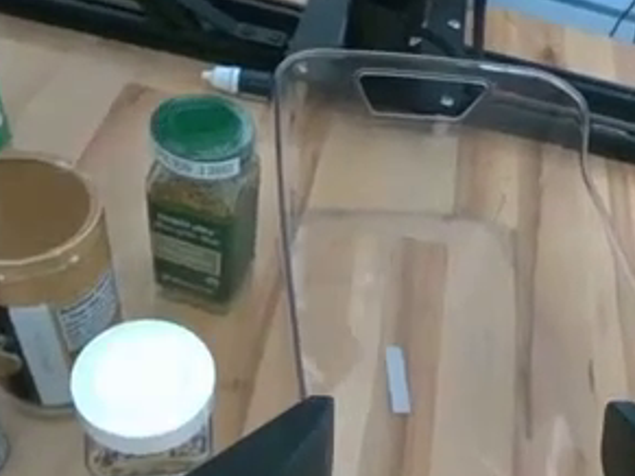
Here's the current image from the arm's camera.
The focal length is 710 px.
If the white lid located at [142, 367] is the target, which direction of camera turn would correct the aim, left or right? left
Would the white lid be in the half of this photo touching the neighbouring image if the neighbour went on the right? no
